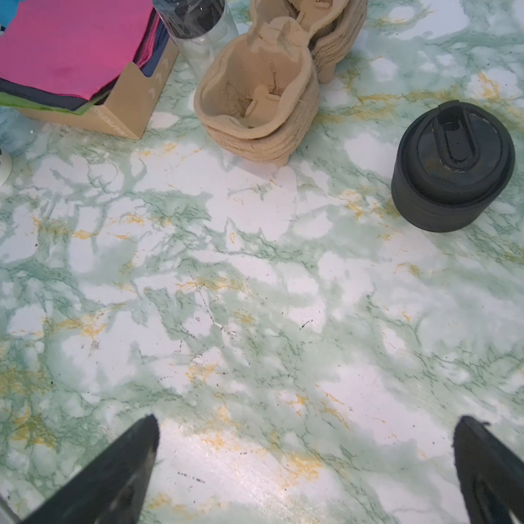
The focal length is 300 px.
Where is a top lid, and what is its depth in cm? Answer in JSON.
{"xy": [189, 13], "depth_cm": 27.0}
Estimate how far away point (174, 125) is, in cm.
38.2
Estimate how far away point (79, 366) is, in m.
0.32
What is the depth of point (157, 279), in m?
0.33
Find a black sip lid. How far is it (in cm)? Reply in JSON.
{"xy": [456, 152], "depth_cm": 23.6}
